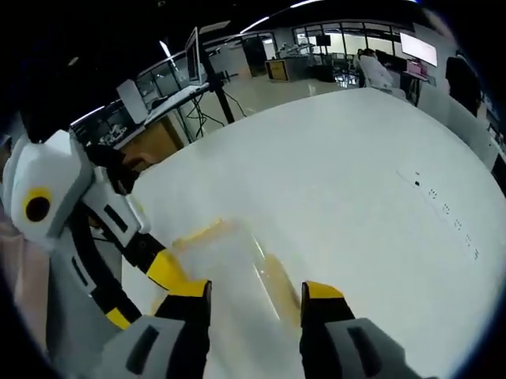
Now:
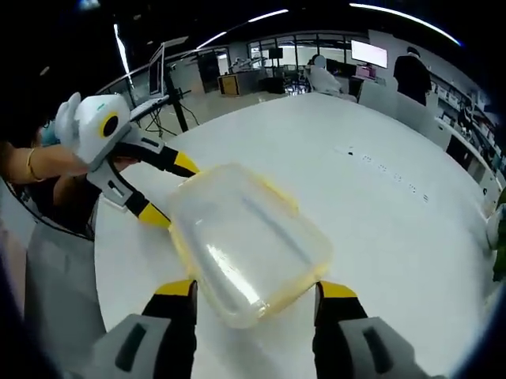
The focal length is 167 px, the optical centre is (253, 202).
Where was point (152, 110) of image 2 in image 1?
[192, 98]
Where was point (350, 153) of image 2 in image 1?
[417, 183]
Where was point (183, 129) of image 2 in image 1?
[228, 118]
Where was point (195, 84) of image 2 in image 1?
[242, 67]
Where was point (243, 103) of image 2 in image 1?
[292, 90]
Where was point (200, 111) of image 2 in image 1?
[247, 97]
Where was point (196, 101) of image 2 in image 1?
[243, 85]
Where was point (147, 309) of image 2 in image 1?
on the gripper
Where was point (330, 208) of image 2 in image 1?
[384, 267]
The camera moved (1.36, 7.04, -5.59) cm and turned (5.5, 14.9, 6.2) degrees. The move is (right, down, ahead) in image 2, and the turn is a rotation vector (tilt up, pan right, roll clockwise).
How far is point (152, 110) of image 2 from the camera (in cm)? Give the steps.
Match in image 1: (192, 98)
Lens distortion: too large to triangulate
Estimated depth ≈ 49.2 cm
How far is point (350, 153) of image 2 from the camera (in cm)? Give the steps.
Match in image 1: (417, 183)
Lens distortion: too large to triangulate
Estimated depth ≈ 32.7 cm
